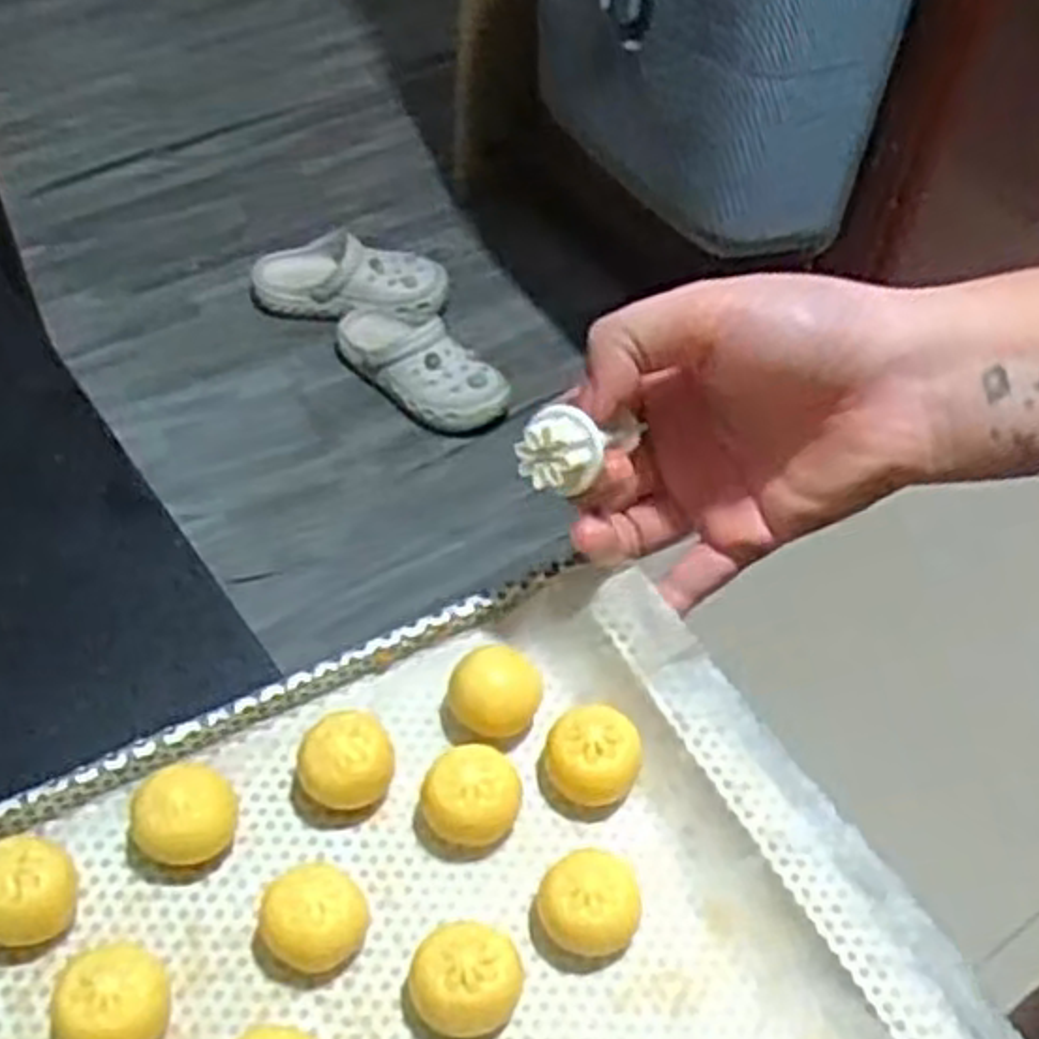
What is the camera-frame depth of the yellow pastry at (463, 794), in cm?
35.1
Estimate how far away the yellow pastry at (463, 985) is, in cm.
32.0
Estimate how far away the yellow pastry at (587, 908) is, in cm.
33.5
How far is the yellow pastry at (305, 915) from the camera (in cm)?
32.6
